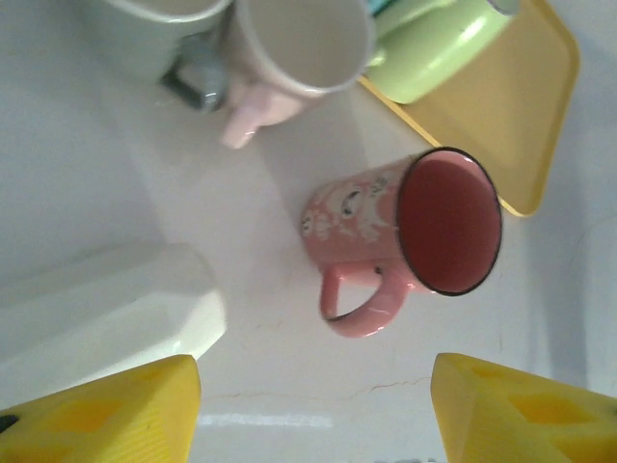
If this image were projected onto a see-through screen, is the pink ghost mug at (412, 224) on the left or right for viewers behind the screen?
left
If you cut the picture in two and binned the half without the pink ghost mug, which half, right or left, did you bin?
left
